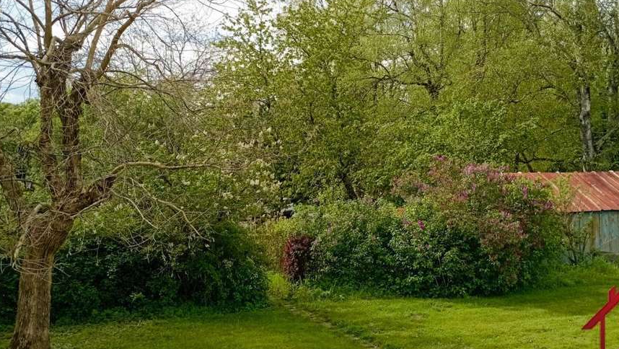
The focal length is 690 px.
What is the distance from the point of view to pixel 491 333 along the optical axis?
398 inches

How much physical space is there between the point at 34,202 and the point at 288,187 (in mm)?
7483

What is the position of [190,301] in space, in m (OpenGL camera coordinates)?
(-2.07, -2.20, -12.25)

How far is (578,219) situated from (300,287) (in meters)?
6.95

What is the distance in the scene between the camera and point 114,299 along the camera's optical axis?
1186cm

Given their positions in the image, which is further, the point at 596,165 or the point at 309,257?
the point at 596,165

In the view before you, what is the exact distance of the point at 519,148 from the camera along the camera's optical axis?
2249 centimetres

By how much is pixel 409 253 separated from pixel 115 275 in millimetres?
5301

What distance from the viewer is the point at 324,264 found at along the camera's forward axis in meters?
13.8

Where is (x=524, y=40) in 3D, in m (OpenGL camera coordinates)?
(7.36, 4.61, -23.33)

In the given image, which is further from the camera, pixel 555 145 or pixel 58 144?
pixel 555 145

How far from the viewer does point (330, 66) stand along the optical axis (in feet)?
57.4

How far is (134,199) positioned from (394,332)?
4591mm

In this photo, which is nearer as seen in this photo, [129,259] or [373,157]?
[129,259]

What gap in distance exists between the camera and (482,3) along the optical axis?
2396 cm

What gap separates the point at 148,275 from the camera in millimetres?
12054

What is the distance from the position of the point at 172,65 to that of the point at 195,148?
8.06 feet

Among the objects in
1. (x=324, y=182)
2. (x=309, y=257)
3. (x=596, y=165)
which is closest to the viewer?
(x=309, y=257)

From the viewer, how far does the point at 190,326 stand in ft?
36.5

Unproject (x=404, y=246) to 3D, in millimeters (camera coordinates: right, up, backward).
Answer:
(1804, -1363, -13139)

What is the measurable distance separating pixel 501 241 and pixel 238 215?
486cm

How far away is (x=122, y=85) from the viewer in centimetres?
796

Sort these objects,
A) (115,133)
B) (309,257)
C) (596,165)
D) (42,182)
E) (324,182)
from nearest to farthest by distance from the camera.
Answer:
1. (115,133)
2. (42,182)
3. (309,257)
4. (324,182)
5. (596,165)
